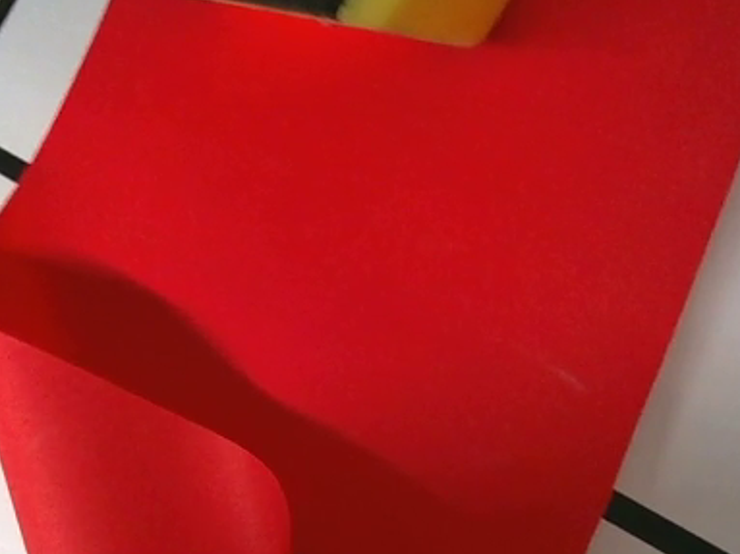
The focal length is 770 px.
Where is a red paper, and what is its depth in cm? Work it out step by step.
Location: (379, 271)
Edges: (69, 102), (669, 335)
Span in the image = sqrt((669 - 69)**2 + (335 - 102)**2) = 644 px
Real span ~ 9.7 cm
Distance = focal length * real span / span in the image = 770 * 9.7 / 644 = 11.6 cm
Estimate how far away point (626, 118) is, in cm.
10.3
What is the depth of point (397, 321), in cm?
10.5
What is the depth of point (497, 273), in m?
0.103
